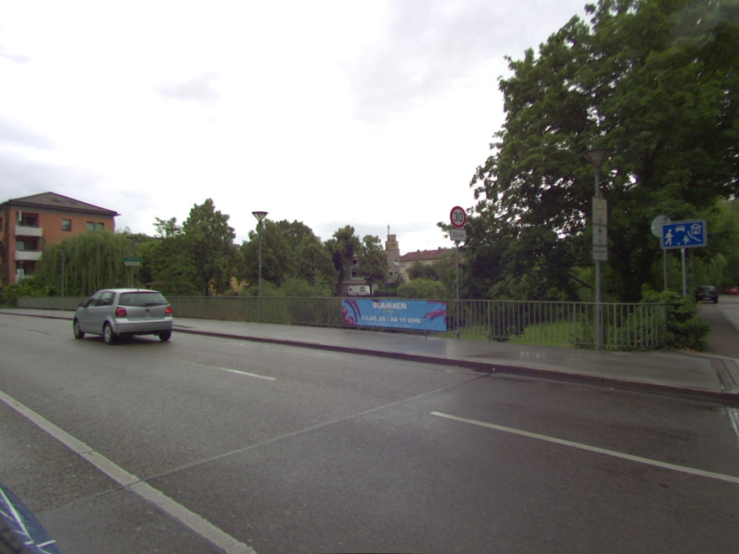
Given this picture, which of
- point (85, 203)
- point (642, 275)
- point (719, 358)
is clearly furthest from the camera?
point (85, 203)

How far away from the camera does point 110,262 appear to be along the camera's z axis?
1815 inches

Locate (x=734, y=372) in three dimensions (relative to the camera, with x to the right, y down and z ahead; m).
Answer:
(5.90, 1.50, 7.39)

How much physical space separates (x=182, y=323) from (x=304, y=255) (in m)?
65.9

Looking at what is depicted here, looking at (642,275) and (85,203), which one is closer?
(642,275)

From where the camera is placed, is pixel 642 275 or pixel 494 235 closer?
pixel 494 235

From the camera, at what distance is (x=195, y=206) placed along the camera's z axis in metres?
61.8

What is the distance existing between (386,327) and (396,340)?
1969mm

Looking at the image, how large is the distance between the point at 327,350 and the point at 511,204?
35.1 ft

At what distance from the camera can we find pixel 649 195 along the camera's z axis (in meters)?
18.2

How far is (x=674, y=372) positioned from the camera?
32.5ft

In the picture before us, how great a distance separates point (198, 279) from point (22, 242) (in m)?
20.4

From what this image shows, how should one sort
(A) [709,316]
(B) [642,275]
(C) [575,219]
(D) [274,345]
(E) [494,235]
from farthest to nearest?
(C) [575,219]
(B) [642,275]
(E) [494,235]
(D) [274,345]
(A) [709,316]

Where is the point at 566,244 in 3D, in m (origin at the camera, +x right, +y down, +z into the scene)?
(6.88, -1.11, 16.03)

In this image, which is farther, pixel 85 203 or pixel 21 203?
pixel 85 203

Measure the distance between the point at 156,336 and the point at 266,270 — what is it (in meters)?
56.9

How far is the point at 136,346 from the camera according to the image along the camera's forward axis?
1190 cm

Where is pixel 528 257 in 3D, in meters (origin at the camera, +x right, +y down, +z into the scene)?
(5.80, -0.69, 16.75)

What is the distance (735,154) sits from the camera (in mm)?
19254

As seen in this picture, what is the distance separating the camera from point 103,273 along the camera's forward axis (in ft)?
152

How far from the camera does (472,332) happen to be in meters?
11.9

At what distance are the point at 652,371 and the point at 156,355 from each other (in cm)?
1086

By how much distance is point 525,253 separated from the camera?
1680cm
